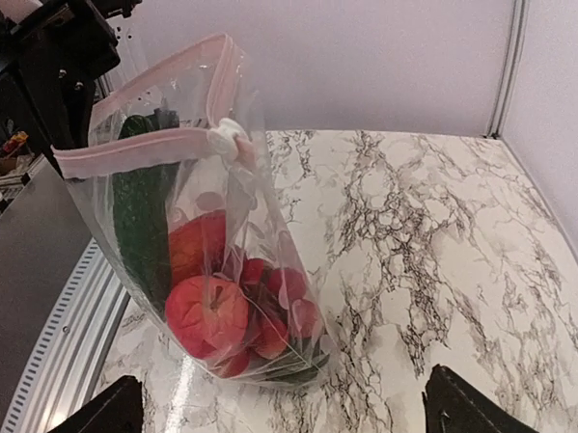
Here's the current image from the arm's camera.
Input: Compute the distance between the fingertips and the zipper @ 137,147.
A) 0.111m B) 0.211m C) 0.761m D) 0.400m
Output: A)
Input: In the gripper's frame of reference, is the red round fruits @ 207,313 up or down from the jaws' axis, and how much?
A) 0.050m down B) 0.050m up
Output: A)
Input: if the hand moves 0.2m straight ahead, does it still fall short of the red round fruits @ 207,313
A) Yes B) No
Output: B)
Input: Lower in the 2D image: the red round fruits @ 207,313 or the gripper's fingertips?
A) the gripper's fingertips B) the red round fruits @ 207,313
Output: A)
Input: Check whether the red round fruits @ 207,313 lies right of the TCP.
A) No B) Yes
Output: A)
